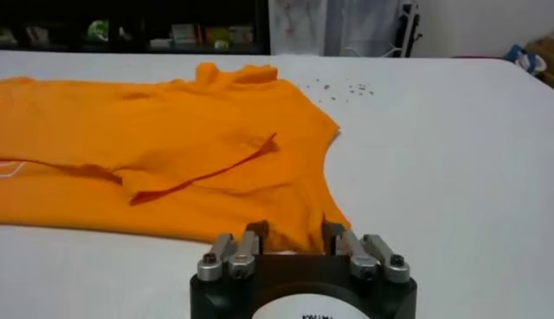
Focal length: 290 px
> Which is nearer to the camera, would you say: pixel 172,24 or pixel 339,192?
Pixel 339,192
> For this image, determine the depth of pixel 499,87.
434 mm
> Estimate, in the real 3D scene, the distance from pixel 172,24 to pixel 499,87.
1879 mm
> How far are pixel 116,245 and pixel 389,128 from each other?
318 mm
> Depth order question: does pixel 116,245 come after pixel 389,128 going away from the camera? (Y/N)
N
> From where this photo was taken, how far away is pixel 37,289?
203 mm
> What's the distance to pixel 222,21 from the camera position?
1781 mm
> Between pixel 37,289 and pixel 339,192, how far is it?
249 mm
